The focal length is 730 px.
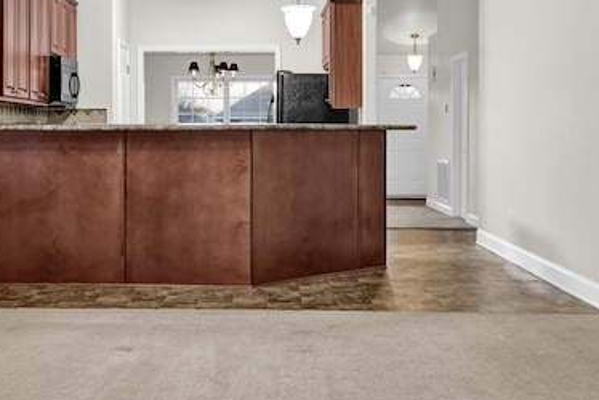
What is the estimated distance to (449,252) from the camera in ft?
21.7

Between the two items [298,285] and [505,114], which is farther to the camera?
[505,114]

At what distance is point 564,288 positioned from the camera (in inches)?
202

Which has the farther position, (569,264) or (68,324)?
(569,264)

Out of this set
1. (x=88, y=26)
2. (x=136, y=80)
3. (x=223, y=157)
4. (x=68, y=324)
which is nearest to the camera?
(x=68, y=324)

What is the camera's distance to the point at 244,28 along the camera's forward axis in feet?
29.4

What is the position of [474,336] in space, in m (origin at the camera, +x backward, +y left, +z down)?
(-3.86, -0.88, 0.69)

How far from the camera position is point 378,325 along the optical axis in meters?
4.04

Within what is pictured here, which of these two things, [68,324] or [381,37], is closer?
[68,324]

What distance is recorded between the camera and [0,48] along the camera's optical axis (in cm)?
480

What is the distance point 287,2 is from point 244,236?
4.93 metres

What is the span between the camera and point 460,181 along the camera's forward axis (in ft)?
29.7

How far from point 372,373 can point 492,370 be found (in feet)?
1.73

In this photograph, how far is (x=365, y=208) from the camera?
221 inches

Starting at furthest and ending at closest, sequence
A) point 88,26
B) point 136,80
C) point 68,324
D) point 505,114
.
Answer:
point 136,80
point 88,26
point 505,114
point 68,324

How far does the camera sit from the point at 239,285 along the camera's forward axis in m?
4.91

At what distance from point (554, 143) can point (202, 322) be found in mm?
2846

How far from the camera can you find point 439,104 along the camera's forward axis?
32.1ft

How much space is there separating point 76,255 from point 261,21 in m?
4.95

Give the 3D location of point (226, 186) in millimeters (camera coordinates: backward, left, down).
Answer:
(-4844, 490, -91)

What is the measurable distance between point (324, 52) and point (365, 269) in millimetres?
3148

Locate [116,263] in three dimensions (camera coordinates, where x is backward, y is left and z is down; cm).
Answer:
(-490, 125, 43)

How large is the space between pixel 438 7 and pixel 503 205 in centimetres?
437
